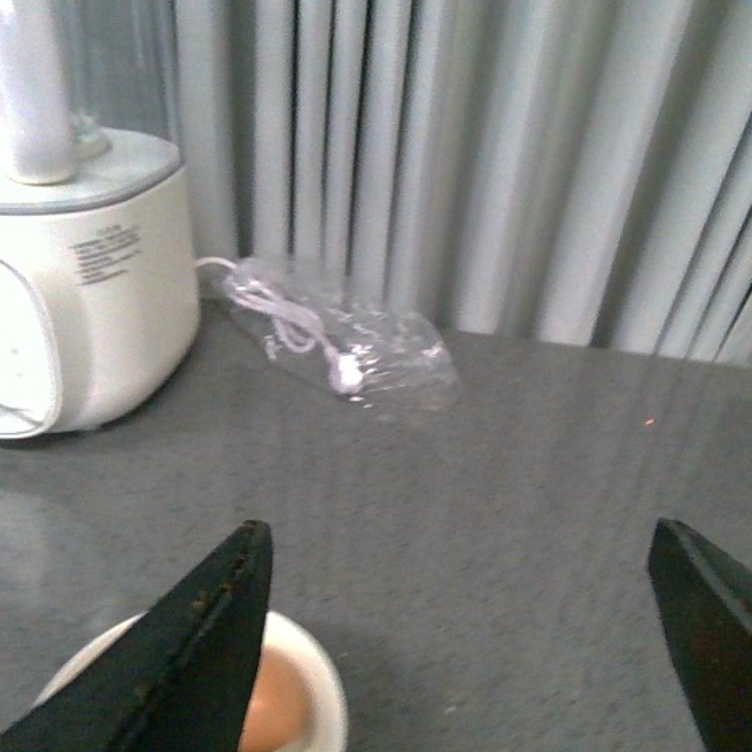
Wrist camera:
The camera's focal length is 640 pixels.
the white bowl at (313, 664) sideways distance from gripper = left 0.05m
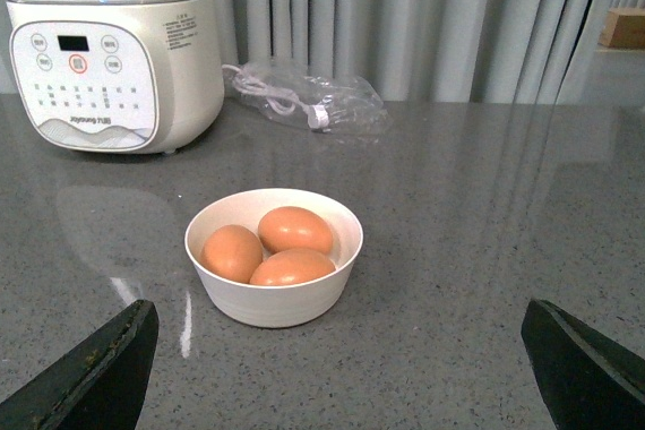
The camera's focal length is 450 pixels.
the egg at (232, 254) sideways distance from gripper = left 0.05m
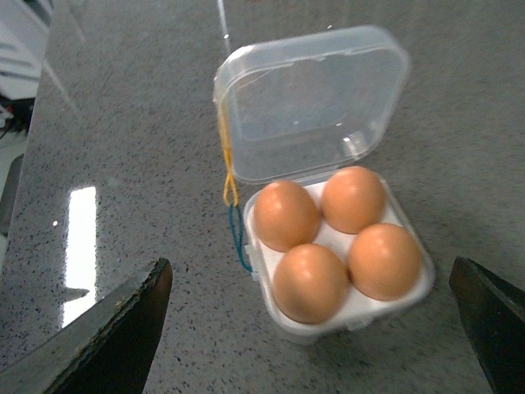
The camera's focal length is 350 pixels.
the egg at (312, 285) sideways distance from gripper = right 0.01m
